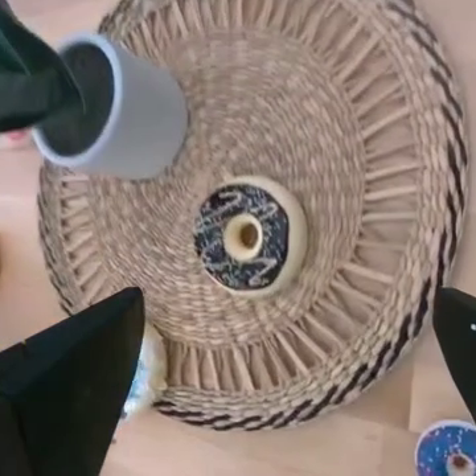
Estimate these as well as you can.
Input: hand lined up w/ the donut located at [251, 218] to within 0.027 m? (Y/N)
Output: N
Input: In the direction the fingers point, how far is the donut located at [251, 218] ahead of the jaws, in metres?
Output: 0.18
